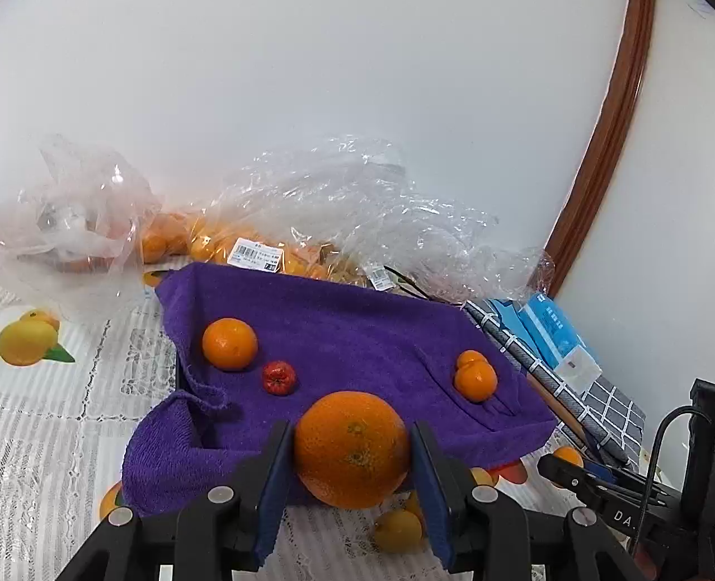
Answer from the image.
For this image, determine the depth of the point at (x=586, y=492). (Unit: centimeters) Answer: Maybe 16.1 cm.
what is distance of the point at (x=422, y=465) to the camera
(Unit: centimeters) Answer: About 9.1 cm.
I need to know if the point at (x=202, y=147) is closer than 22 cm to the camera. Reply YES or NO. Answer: NO
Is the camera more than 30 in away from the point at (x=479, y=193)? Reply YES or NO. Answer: NO
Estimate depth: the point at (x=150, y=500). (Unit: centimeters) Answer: Close to 11.9 cm.
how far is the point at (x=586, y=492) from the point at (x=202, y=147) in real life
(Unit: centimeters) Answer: About 52.5 cm, straight-line.
